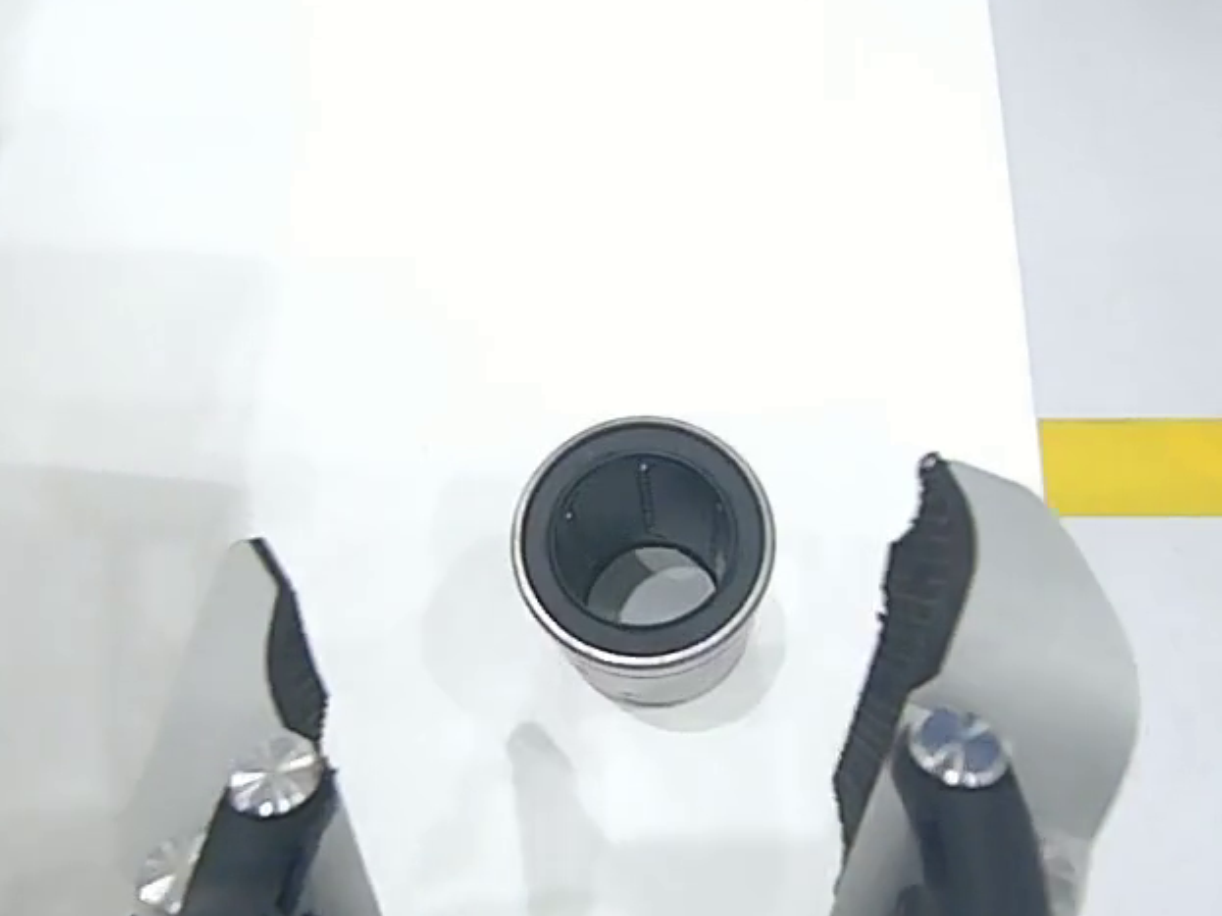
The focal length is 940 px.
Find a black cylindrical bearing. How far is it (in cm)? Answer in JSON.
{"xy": [636, 508], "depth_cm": 21.0}
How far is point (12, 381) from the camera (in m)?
0.28
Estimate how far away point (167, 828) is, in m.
0.09
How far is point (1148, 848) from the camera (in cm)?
76.5
